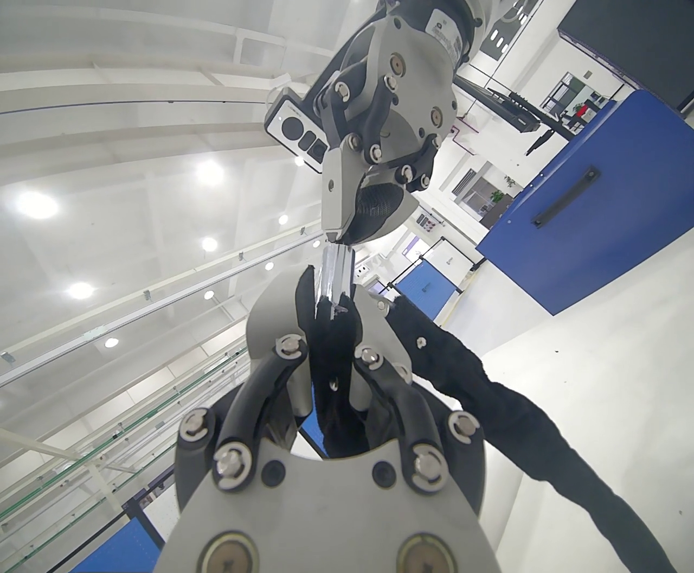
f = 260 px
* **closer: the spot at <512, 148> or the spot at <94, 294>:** The spot at <94, 294>
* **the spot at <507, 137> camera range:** 5.3 metres
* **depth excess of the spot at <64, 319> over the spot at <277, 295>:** 3.4 metres
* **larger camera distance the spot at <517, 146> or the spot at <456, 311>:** The spot at <517, 146>
